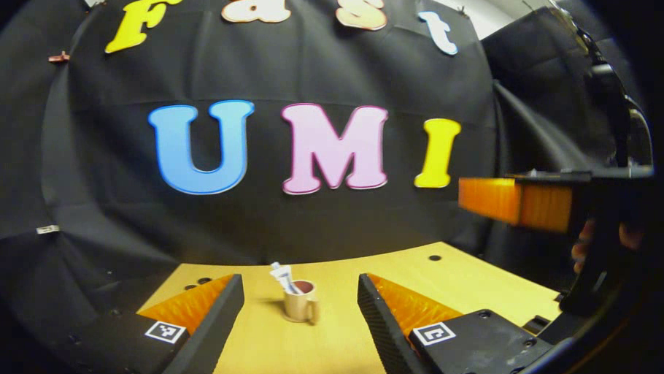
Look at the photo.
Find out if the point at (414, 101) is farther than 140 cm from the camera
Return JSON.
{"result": false}

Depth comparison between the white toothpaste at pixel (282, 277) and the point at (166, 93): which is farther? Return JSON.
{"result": "point at (166, 93)"}

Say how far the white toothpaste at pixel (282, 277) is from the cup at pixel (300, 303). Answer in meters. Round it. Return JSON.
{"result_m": 0.09}

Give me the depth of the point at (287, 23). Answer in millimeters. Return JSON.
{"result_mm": 629}

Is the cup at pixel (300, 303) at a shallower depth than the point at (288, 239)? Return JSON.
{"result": true}

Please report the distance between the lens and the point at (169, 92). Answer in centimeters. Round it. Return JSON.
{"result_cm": 58}

